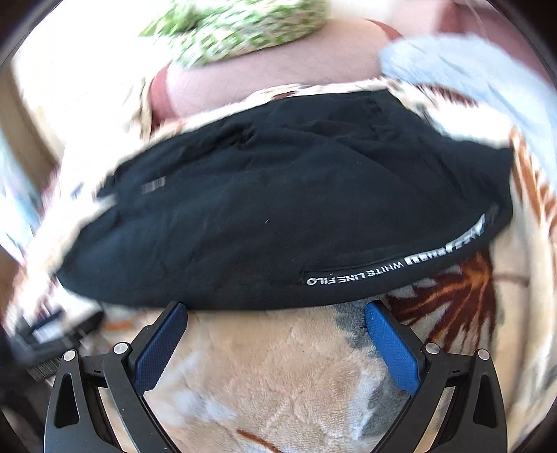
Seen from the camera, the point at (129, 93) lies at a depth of 42.4 cm.
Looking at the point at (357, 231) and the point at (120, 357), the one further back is the point at (357, 231).
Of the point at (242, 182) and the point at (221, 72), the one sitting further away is the point at (221, 72).
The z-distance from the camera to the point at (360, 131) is 19.7 cm.
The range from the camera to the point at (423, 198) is 12.5 cm.
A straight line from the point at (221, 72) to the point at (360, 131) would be 42.7 cm long.
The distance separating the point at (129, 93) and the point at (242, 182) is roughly 63.4 cm.
